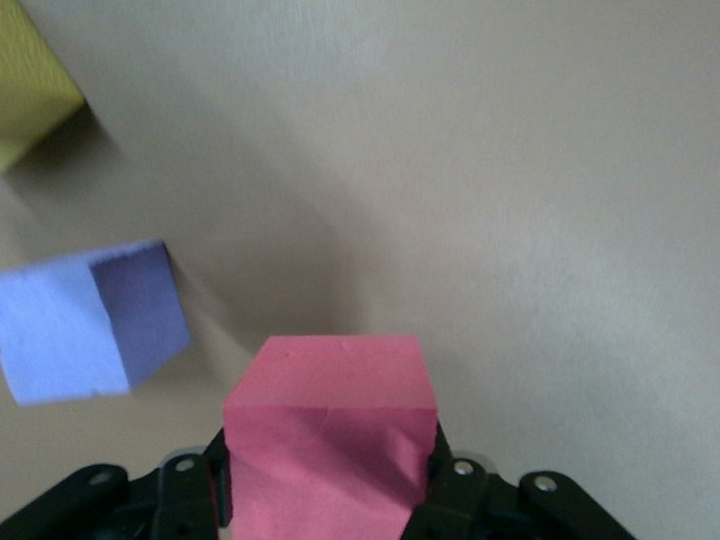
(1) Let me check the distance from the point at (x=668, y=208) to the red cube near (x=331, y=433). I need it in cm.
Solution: around 19.9 cm
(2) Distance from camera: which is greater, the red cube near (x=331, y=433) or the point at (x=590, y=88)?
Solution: the point at (x=590, y=88)
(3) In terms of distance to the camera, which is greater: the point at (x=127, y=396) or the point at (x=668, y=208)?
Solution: the point at (x=127, y=396)
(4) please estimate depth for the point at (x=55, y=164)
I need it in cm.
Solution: around 23.0 cm
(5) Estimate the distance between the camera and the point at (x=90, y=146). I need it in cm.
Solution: around 22.6 cm
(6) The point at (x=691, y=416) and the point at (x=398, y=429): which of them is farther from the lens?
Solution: the point at (x=691, y=416)
